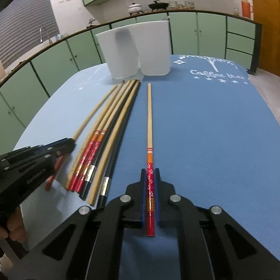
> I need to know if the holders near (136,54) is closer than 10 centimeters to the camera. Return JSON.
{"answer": false}
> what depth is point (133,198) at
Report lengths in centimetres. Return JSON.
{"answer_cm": 7.9}
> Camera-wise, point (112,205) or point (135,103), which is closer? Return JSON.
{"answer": "point (112,205)"}
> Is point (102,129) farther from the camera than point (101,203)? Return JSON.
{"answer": true}
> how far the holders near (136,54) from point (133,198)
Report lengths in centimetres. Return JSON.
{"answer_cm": 27.5}
